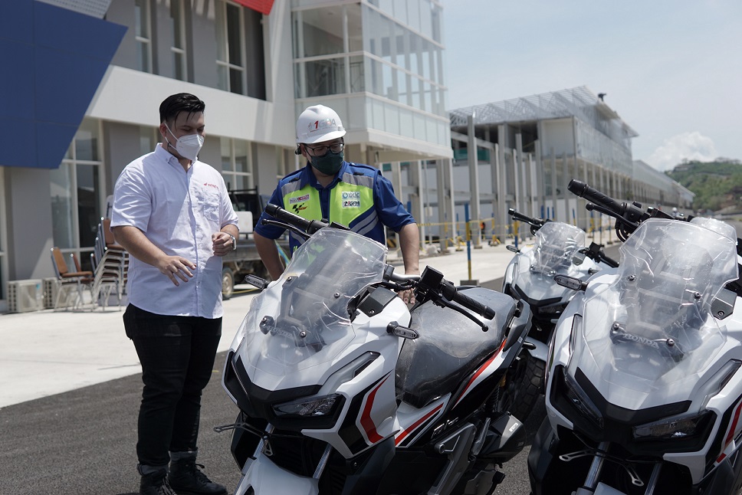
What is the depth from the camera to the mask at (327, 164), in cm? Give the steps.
Opposite edges: (310, 161), (343, 161)
Real span across the line of sight ≈ 13.1 cm
Apparent span = 343 - 310 = 33 px
Focal length ≈ 930 px
Depth = focal length · real span / apparent span = 930 · 13.1 / 33 = 369.2 cm
